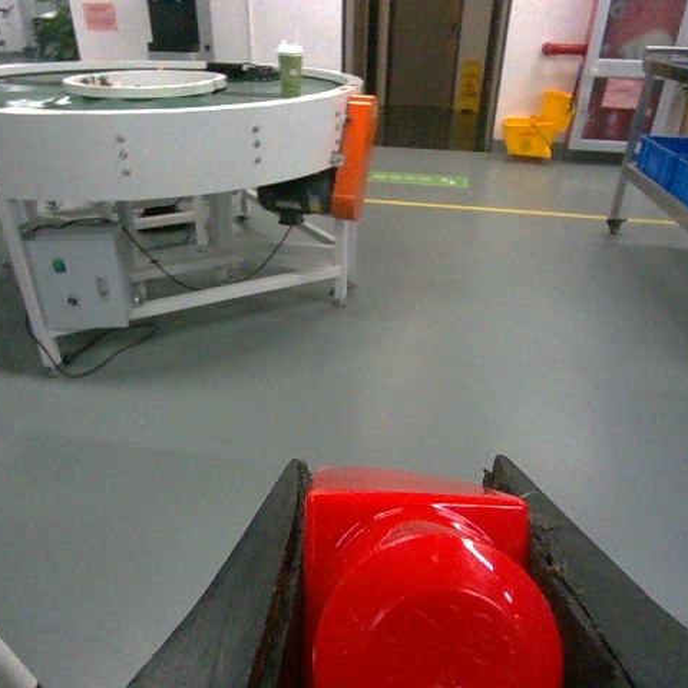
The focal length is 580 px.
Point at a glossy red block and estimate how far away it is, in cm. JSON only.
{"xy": [423, 598], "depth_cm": 6.1}
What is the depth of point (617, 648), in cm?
6.4
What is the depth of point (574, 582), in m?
0.071
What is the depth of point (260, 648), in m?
0.061
